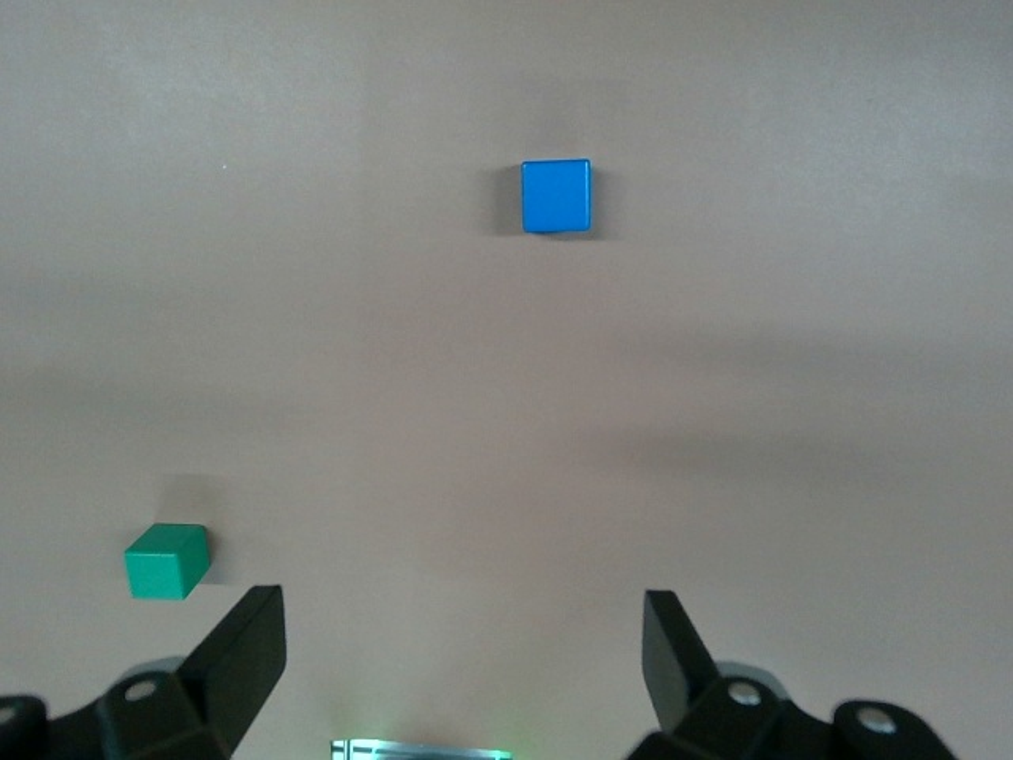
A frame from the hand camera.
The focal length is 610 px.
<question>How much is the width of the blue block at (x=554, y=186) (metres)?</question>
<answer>0.049</answer>
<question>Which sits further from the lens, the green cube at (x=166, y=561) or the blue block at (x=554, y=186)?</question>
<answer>green cube</answer>
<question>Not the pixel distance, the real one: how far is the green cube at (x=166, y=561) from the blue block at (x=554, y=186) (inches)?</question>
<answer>18.1</answer>
